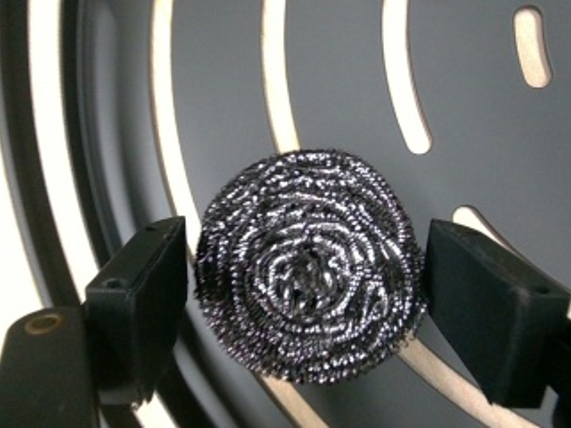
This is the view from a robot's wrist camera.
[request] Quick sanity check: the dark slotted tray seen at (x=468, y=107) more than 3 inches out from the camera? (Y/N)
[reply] Y
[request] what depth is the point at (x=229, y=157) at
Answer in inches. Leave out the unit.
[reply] 5.1
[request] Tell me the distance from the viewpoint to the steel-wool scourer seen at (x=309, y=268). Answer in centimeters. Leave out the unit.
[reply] 7.8
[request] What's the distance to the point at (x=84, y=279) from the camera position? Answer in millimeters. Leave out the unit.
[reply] 134
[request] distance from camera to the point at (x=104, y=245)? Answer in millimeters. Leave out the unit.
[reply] 133
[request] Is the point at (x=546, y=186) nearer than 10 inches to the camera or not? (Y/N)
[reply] Y
